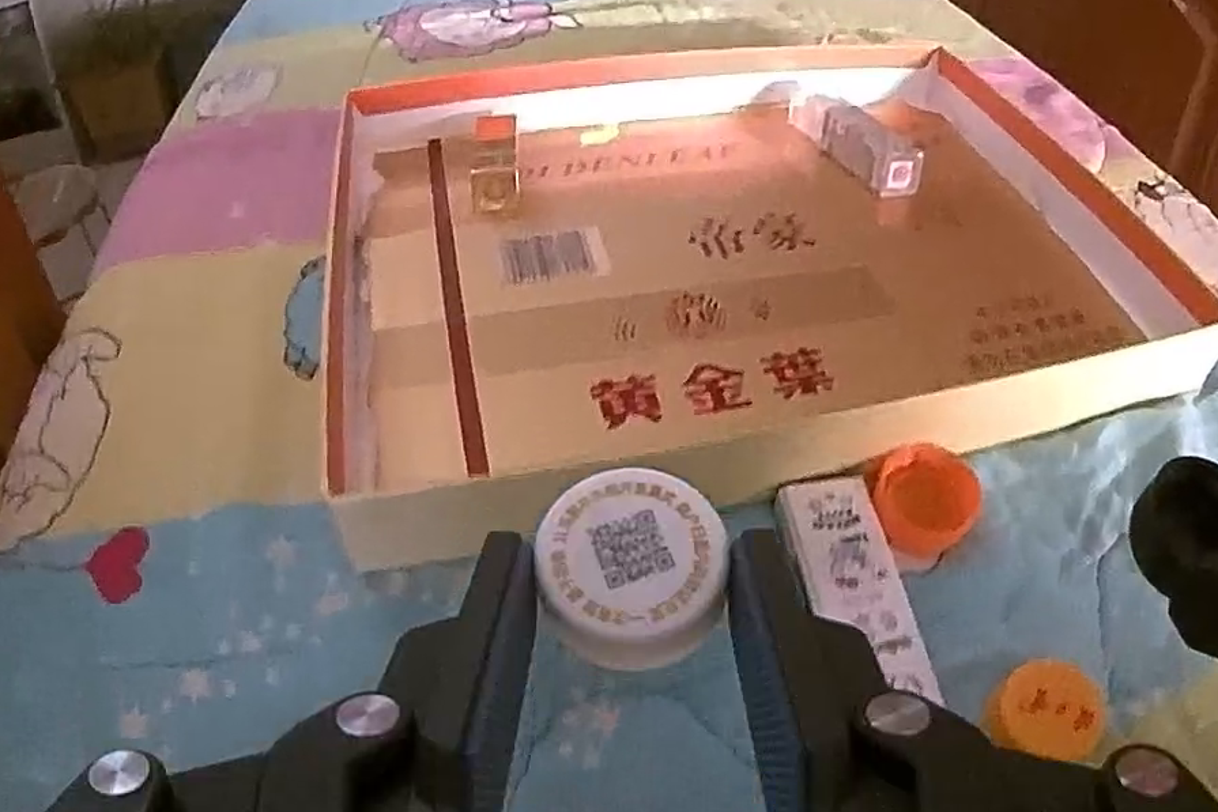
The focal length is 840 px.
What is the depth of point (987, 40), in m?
0.519
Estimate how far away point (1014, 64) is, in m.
0.488
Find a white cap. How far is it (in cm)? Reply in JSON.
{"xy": [633, 552], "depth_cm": 11.9}
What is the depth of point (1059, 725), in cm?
16.3
